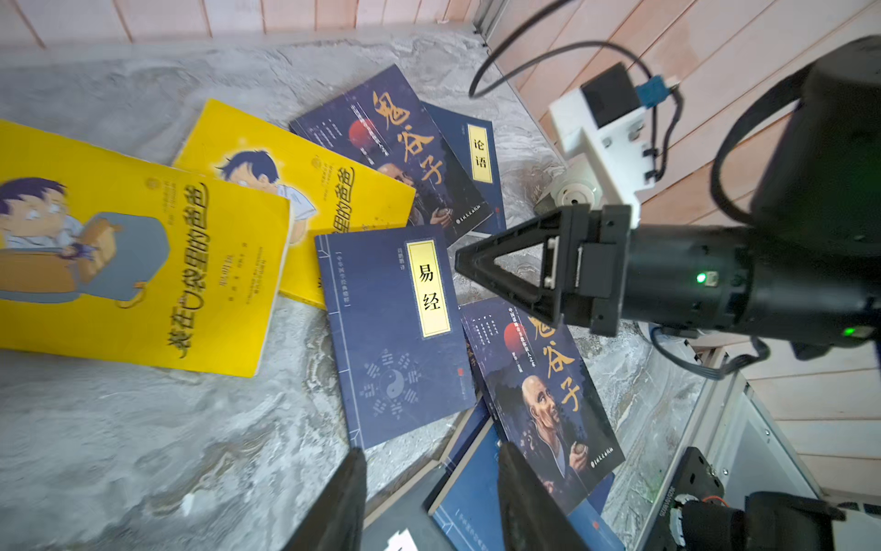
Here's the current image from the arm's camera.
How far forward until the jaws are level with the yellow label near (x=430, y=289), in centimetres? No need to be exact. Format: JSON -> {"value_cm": 22}
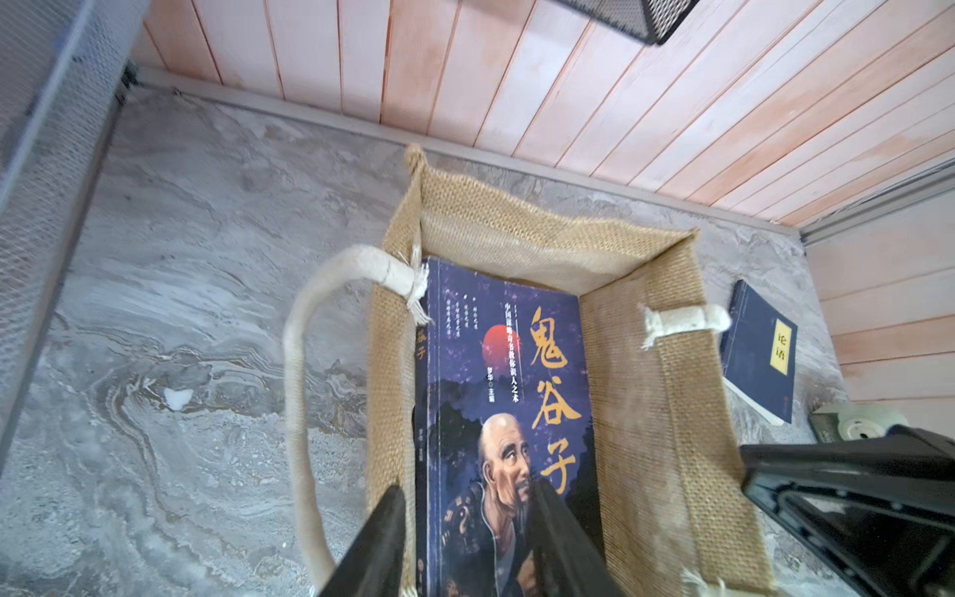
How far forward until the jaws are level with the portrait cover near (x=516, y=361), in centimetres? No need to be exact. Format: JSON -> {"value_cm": 14}
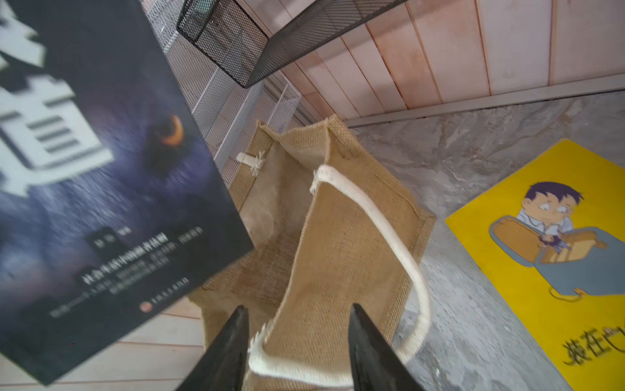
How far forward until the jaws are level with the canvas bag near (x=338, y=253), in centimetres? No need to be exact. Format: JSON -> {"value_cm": 11}
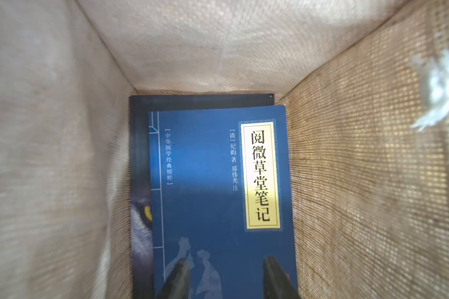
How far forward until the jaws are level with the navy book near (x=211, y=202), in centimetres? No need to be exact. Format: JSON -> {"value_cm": 8}
